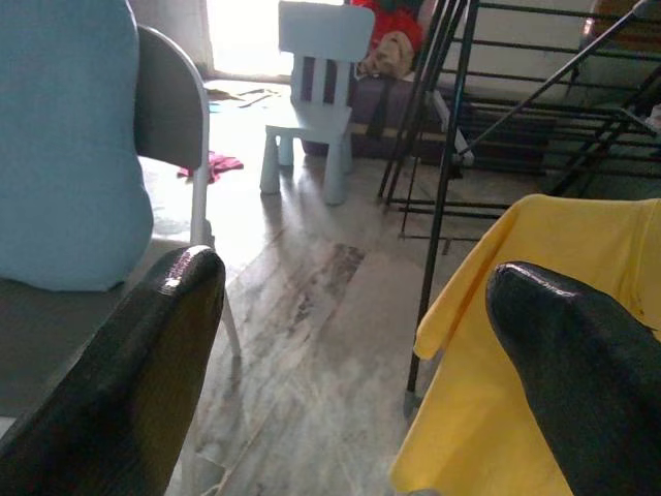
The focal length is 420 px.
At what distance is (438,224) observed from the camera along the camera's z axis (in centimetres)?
81.0

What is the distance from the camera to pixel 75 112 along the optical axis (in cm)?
53.5

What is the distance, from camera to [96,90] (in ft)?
1.744

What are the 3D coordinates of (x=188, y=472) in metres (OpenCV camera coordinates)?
(-0.234, 0.359, 0.669)

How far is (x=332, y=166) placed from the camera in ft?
4.822

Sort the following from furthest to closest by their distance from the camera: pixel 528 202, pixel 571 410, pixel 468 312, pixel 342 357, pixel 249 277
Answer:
pixel 249 277, pixel 342 357, pixel 468 312, pixel 528 202, pixel 571 410

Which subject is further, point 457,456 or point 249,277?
point 249,277

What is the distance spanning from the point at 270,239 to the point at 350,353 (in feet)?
1.651

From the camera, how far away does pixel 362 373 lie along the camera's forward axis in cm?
100.7

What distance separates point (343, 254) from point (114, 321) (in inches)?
50.25

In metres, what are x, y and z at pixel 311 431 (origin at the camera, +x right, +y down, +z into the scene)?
(-0.051, 0.387, 0.886)

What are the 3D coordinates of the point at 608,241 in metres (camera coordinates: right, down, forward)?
(0.217, -0.004, 0.335)

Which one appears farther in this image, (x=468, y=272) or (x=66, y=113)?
(x=66, y=113)

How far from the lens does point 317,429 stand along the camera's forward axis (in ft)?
2.923

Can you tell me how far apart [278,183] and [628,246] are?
1.354 m

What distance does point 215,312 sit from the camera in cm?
9.5

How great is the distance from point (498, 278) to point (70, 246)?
628 millimetres

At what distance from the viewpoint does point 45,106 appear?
1.747ft

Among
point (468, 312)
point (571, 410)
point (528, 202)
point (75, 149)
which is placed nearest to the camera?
point (571, 410)

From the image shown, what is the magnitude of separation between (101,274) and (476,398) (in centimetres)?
53.5

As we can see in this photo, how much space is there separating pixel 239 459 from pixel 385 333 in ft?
1.537

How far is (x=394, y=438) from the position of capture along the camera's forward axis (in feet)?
2.921
